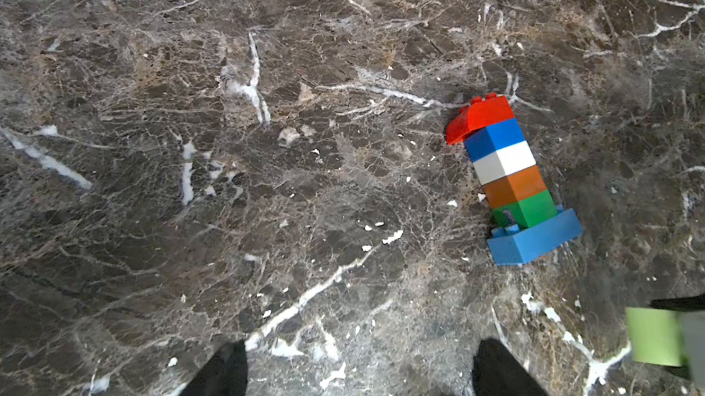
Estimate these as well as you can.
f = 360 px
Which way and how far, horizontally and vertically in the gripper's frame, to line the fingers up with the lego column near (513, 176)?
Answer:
12.0 cm right; 4.8 cm down.
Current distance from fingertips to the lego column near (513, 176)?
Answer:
Approximately 21.5 cm.
